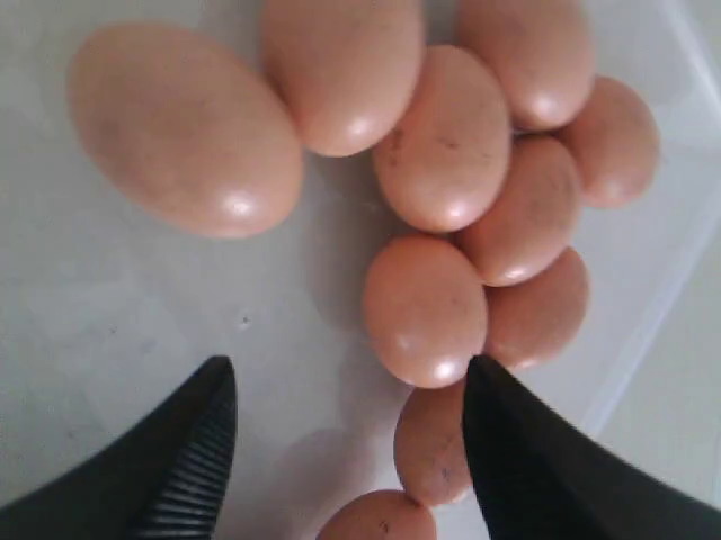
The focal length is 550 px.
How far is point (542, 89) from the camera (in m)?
0.17
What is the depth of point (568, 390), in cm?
31.3
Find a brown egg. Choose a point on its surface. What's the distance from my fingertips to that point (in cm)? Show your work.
Where the fingertips would meet: at (356, 394), depth ≈ 12.0 cm
Brown egg: at (442, 163), depth ≈ 16.2 cm
Forward = object depth − fingertip depth = 16.2 − 12.0 = 4.2 cm
Right of the fingertips ≈ 2.5 cm
Down from the fingertips ≈ -5.6 cm
Distance = √(forward² + right² + down²) = √(4.2² + 2.5² + (-5.6)²) = 7.4 cm
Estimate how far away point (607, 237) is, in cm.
29.3
